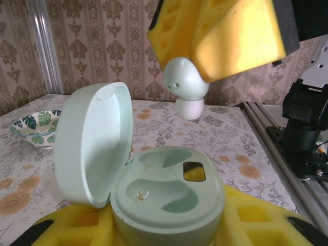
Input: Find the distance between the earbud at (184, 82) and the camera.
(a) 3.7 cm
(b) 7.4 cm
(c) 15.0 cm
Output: (b)
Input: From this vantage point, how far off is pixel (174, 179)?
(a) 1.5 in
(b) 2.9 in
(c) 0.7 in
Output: (b)
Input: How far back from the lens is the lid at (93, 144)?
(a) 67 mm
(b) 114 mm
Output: (a)
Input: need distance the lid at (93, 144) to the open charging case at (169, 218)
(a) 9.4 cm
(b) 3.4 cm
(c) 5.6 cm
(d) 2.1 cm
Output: (b)
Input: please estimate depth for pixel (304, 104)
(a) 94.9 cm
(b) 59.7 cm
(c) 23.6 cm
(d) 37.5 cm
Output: (d)
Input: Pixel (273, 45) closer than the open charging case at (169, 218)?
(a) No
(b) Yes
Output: (a)
